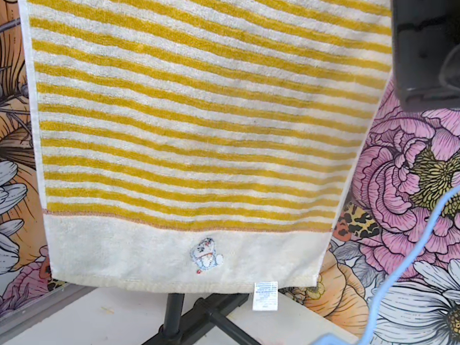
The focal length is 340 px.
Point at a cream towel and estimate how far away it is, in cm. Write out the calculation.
Location: (209, 62)
Edges: (30, 96), (379, 96)
Apparent size = 379 - 30 = 349 px
True size ≈ 32.2 cm
Distance from the camera = focal length × true size / apparent size = 340 × 32.2 / 349 = 31.4 cm
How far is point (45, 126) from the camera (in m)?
0.28
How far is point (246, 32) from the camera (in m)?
0.29
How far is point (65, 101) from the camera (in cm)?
27.6
